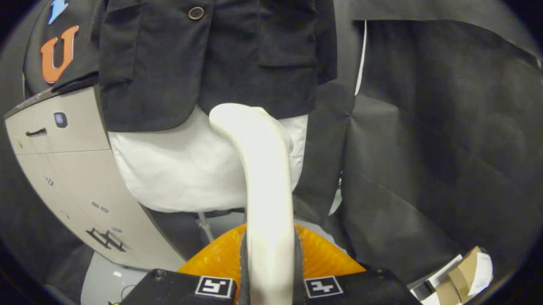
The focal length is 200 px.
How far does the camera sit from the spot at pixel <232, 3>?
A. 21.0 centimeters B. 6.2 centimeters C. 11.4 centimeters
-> A
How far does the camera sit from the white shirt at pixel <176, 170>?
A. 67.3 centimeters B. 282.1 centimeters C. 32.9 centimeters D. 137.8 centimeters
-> C
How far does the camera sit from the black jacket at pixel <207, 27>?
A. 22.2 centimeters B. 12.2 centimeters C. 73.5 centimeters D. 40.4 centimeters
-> A
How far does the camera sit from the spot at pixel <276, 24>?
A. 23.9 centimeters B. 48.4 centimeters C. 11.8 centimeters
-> A
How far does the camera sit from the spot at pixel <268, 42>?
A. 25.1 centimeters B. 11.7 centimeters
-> A
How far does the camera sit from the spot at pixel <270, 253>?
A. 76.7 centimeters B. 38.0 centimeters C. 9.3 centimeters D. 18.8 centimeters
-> C
